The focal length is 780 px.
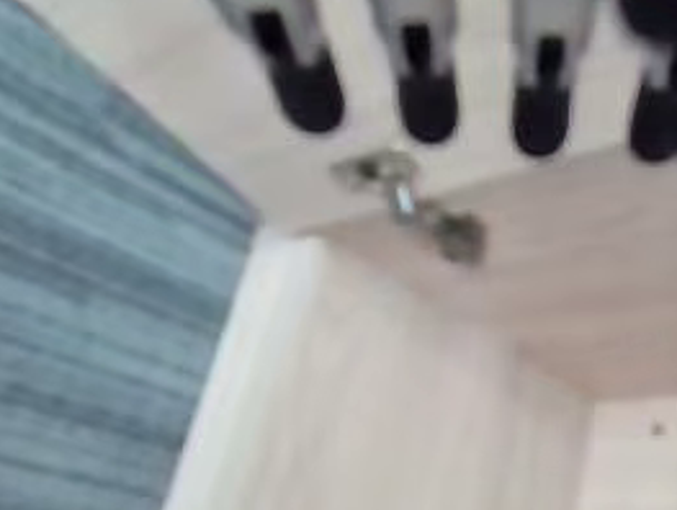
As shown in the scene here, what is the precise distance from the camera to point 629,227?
410 mm

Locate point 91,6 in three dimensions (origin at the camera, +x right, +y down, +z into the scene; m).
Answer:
(-0.117, -0.123, 0.442)

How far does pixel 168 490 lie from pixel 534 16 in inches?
18.29

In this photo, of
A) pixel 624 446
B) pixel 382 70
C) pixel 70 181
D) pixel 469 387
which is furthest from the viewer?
pixel 624 446

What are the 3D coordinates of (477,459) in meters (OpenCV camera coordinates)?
(0.107, 0.160, 0.600)

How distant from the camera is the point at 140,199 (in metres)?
0.548

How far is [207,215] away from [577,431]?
1.219 feet

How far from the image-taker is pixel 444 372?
0.591 meters

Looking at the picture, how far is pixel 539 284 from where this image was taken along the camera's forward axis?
508 millimetres

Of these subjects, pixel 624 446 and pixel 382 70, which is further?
pixel 624 446

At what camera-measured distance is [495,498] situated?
0.607 m

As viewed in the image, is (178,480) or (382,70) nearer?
(382,70)

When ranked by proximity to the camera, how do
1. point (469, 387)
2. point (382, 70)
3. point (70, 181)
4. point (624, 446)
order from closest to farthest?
point (382, 70) < point (70, 181) < point (469, 387) < point (624, 446)

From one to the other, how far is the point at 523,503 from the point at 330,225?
29.2cm

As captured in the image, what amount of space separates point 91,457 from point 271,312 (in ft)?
0.441

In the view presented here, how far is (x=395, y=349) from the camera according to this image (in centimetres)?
56.6

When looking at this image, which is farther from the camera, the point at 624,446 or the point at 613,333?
the point at 624,446

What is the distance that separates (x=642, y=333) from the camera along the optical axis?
52.8cm

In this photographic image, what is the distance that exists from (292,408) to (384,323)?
0.307ft

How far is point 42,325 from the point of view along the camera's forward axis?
1.644ft

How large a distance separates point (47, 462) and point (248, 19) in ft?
1.324

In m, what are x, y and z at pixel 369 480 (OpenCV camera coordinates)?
(0.021, 0.153, 0.538)

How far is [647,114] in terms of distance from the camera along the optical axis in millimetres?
127
